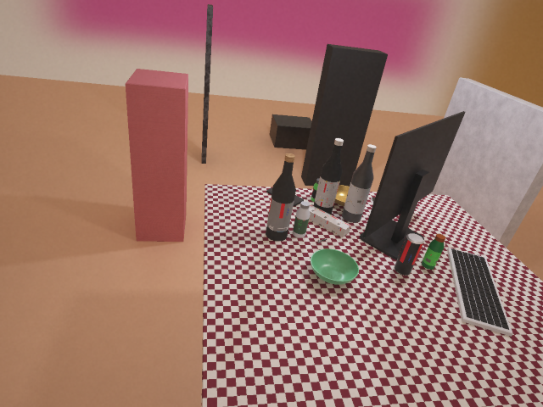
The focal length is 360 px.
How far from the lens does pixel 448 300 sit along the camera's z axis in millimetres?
1095

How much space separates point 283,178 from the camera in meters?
1.14

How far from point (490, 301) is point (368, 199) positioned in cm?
62.7

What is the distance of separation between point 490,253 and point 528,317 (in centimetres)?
31.0

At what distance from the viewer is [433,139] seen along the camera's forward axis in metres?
1.17

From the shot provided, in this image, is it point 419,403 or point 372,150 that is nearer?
point 419,403

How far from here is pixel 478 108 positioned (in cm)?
231.1

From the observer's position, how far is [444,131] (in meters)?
1.21

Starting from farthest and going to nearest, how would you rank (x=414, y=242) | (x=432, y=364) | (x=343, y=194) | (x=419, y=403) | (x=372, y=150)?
1. (x=343, y=194)
2. (x=372, y=150)
3. (x=414, y=242)
4. (x=432, y=364)
5. (x=419, y=403)

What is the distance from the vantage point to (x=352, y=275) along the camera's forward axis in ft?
3.61

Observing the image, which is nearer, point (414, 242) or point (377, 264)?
point (414, 242)

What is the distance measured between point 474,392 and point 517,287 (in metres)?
0.52

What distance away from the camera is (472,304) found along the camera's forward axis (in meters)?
1.07

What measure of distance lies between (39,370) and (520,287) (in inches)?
73.56

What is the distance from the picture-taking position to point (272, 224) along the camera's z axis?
1.21 m

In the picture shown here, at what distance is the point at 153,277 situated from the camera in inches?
81.64

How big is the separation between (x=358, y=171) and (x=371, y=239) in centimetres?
24.8

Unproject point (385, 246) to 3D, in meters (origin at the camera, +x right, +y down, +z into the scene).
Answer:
(0.400, 0.150, 1.278)

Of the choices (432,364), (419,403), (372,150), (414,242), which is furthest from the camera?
(372,150)

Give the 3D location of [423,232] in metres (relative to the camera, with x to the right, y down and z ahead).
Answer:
(0.589, 0.113, 1.409)

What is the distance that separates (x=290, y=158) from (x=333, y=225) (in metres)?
0.34

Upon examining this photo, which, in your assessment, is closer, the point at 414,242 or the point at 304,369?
the point at 304,369

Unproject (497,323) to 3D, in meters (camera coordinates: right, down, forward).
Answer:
(0.630, 0.335, 1.015)
